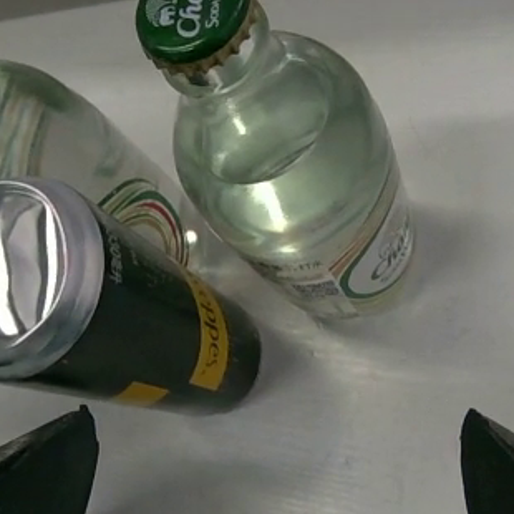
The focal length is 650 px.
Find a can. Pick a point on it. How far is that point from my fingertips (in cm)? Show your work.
Where the fingertips would meet: pixel (275, 432), depth ≈ 14.9 cm
Can: pixel (43, 295), depth ≈ 16.4 cm
Forward = object depth - fingertip depth = 16.4 - 14.9 = 1.5 cm
Right of the fingertips ≈ -5.9 cm
Down from the fingertips ≈ -3.2 cm
Straight-line distance = √(forward² + right² + down²) = √(1.5² + (-5.9)² + (-3.2)²) = 6.9 cm
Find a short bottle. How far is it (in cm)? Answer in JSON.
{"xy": [282, 143], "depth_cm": 16.8}
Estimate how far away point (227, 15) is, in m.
0.14
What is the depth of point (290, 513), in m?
0.28
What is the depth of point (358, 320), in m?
0.29
